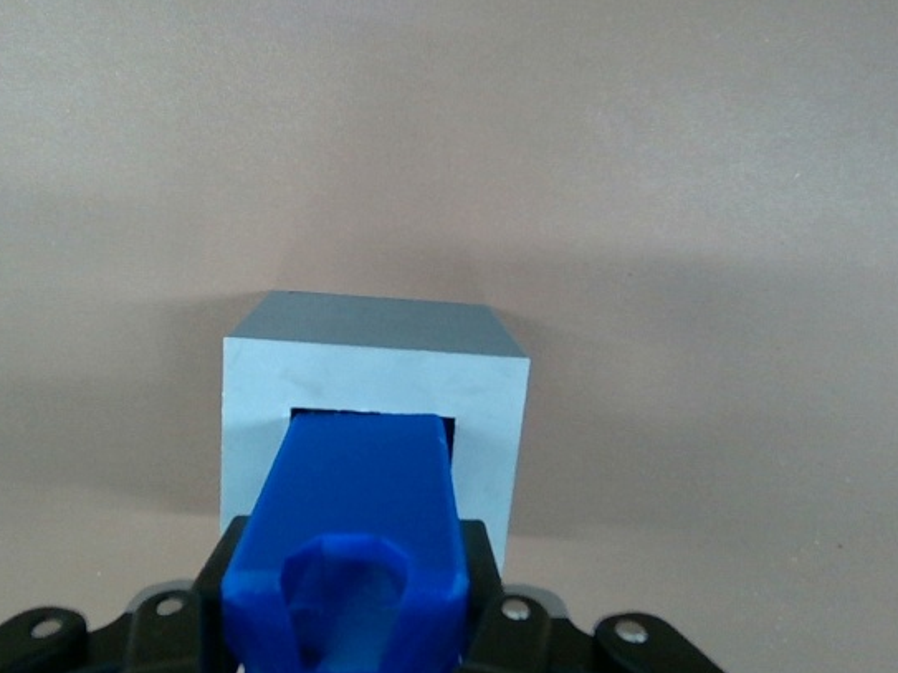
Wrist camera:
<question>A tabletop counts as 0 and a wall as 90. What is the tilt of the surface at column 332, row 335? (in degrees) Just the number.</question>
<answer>89</answer>
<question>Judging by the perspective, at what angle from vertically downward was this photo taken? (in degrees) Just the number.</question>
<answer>16</answer>
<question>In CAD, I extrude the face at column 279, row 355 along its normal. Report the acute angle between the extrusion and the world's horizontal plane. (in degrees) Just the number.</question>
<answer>89</answer>
